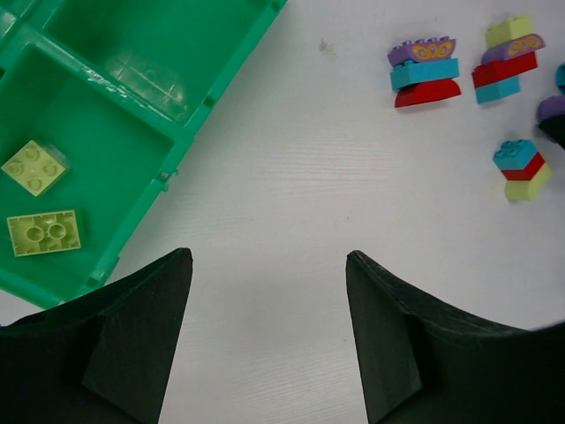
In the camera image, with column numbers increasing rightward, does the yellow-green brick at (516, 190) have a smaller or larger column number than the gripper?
Larger.
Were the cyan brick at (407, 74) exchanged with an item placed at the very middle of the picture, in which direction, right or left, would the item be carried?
Right.
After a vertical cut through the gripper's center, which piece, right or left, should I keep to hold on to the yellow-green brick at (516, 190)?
Right.
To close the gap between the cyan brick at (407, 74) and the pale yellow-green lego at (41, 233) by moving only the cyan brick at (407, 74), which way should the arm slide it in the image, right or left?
Left.
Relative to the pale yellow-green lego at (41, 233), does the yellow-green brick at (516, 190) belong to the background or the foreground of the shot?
The background.
